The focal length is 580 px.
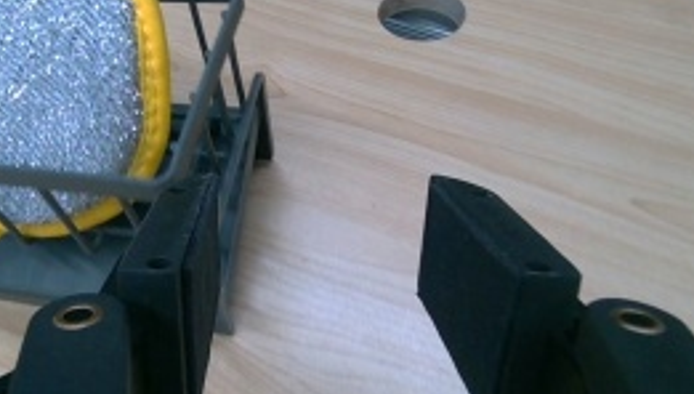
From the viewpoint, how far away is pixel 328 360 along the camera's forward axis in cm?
22.7

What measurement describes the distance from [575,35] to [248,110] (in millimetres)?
195

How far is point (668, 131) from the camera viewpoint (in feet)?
0.956

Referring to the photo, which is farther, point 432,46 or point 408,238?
point 432,46

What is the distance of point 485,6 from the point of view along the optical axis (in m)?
0.347

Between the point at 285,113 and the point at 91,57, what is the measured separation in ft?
0.436

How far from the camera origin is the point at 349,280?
0.809 feet

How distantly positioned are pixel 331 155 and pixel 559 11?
163 millimetres

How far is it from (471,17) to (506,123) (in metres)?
0.081

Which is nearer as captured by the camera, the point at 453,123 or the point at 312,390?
the point at 312,390

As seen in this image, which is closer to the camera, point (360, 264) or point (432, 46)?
point (360, 264)

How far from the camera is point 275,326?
9.24 inches

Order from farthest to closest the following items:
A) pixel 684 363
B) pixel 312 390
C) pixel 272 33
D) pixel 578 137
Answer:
pixel 272 33
pixel 578 137
pixel 312 390
pixel 684 363

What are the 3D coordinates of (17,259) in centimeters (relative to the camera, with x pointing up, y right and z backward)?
(-2.7, -14.3, -23.4)

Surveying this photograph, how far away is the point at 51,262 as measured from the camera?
23.3 cm

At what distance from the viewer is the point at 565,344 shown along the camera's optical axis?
0.077 m

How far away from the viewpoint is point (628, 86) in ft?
1.014

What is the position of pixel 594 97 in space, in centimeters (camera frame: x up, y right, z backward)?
(5.0, 12.2, -30.5)

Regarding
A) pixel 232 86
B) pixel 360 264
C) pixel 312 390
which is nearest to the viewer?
pixel 312 390

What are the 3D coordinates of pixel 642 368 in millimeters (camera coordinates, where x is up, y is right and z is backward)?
(-18, 31, -64)

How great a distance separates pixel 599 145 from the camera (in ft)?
0.944

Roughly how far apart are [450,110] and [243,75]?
0.113 metres

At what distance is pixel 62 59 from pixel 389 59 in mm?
187
